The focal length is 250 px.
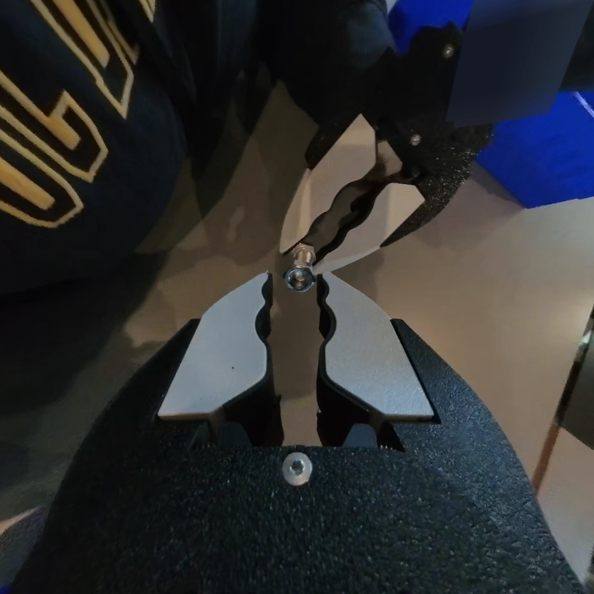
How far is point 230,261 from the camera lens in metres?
0.22

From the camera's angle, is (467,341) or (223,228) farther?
(467,341)

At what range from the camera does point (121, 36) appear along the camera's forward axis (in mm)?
98

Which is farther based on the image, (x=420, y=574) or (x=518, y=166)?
(x=518, y=166)

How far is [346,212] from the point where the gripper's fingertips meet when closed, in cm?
14.2

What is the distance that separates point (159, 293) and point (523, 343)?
42.9 centimetres

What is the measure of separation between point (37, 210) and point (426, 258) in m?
0.31

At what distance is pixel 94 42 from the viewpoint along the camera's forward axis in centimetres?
9.0

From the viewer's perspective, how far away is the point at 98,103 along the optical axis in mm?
99

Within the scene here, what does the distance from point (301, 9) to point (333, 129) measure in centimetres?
11.8

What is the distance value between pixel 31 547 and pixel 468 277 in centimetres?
45.4

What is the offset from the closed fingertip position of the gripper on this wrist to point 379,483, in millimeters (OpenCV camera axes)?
(16, 45, -96)

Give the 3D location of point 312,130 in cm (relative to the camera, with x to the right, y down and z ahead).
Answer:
(1.5, -16.0, 24.0)

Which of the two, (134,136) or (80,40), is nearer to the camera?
(80,40)

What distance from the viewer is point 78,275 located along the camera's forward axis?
144 millimetres

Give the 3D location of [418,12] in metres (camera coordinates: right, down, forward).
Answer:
(0.103, -0.243, 0.213)

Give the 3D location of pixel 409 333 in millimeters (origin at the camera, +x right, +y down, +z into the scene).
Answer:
(39, 12, 86)

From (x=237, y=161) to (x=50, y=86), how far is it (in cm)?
14.8

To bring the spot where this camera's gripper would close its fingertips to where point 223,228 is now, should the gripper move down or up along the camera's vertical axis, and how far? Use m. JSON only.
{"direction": "up", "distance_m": 0.049}

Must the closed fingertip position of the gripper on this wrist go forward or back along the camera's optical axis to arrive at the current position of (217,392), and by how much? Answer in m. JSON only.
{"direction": "back", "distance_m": 0.076}

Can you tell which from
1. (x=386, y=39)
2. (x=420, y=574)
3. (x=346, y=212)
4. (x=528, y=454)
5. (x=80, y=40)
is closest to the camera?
(x=420, y=574)

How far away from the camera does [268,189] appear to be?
0.23 m

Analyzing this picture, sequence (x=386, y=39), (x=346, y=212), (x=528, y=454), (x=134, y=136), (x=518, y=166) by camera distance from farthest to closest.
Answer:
(x=528, y=454)
(x=518, y=166)
(x=346, y=212)
(x=386, y=39)
(x=134, y=136)

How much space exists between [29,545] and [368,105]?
360 mm

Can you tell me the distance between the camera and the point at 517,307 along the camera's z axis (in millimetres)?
322

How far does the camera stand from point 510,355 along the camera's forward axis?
0.32 metres

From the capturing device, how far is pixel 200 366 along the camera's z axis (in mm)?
74
